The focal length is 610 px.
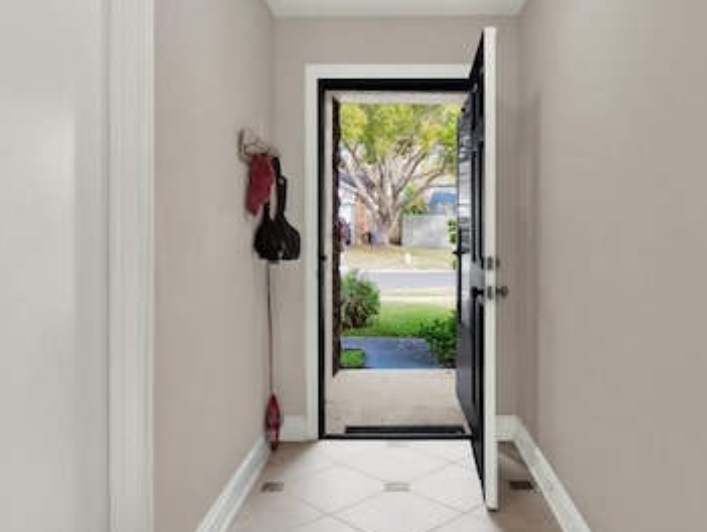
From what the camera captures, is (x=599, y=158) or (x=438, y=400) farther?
(x=438, y=400)

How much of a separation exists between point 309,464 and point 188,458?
3.65 feet

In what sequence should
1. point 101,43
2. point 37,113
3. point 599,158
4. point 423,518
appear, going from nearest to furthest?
point 37,113, point 101,43, point 599,158, point 423,518

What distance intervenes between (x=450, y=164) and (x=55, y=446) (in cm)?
1015

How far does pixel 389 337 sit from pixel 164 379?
5.15m

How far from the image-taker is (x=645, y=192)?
159 cm

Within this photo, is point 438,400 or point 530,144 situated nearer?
point 530,144

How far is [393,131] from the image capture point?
10429mm

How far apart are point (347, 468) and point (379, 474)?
0.18m

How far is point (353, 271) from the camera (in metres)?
7.64

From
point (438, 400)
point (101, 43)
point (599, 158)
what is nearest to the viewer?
point (101, 43)

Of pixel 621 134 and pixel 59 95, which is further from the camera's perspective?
pixel 621 134

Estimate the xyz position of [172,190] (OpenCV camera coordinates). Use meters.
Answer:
(-0.56, -0.24, 1.94)

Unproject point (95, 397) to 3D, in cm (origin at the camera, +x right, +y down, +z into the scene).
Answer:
(-65, 33, 164)

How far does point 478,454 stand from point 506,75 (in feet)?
6.61

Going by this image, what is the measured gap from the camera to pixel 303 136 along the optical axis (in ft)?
11.1

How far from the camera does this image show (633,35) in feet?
5.35

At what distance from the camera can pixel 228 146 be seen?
255 cm

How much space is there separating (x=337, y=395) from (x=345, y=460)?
1237mm

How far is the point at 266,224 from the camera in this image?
304 centimetres

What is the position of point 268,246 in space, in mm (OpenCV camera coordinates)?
(-403, -101, 3000)

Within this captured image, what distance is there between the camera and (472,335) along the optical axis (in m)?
3.01

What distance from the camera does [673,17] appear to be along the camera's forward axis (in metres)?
1.37
